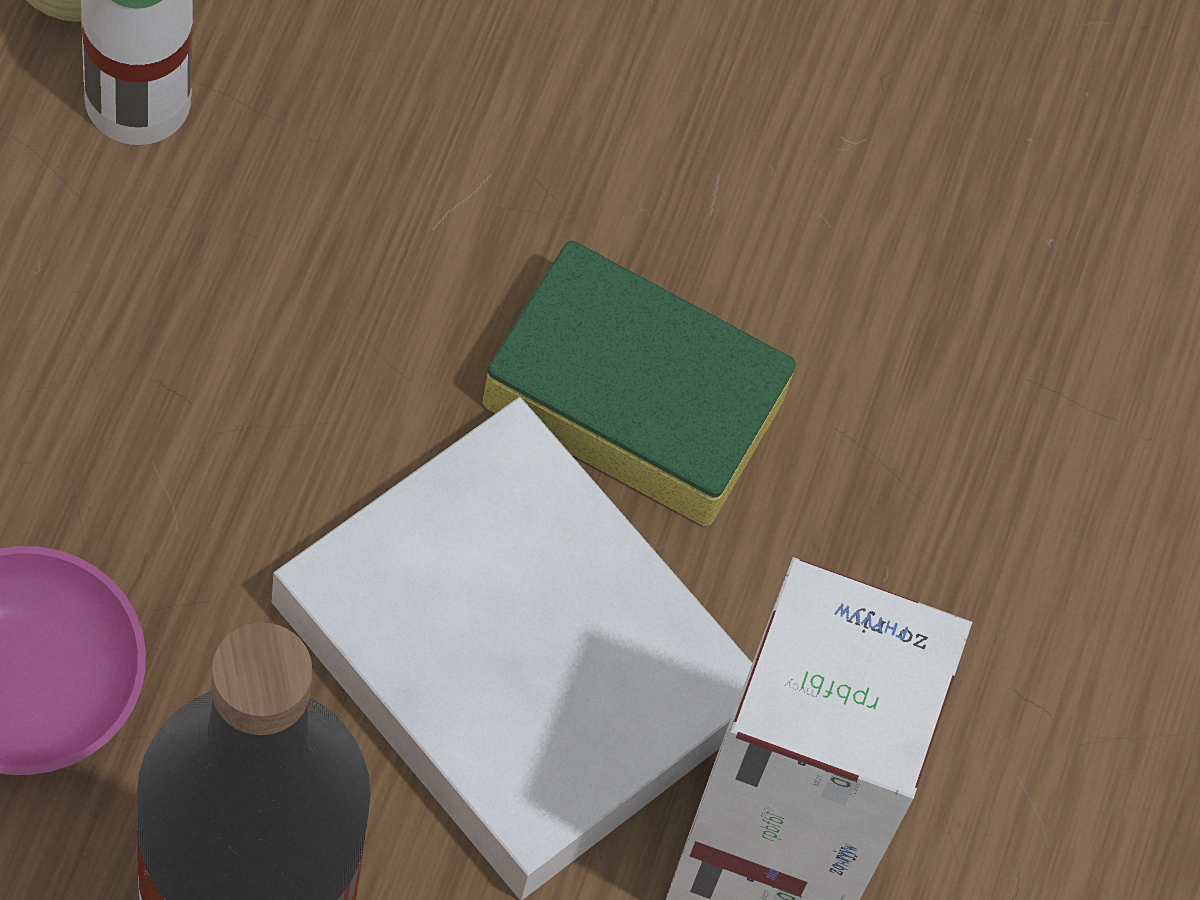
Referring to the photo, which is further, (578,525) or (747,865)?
(578,525)

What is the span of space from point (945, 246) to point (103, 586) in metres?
0.372

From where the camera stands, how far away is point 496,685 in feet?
4.921

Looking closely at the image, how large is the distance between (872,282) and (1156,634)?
183 mm

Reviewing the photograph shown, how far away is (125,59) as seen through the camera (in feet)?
5.080

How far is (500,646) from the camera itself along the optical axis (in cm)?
150.6

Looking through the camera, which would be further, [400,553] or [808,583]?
[400,553]

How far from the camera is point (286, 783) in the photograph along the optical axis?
1.263 metres

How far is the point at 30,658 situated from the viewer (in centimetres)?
151.6

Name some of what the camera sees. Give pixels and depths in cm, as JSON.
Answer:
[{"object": "sponge", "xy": [640, 381], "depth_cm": 155.2}]

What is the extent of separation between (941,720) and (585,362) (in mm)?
194

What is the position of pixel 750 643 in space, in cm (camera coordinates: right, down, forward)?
(5.8, 7.5, 155.2)

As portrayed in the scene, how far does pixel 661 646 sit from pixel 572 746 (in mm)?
53

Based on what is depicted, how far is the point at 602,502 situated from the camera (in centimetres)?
153.4

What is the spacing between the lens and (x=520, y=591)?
1.516 metres

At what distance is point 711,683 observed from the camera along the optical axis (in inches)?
59.40

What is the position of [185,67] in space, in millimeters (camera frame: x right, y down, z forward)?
(-163, -150, 1578)

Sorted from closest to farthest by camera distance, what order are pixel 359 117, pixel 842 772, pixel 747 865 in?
pixel 842 772 < pixel 747 865 < pixel 359 117
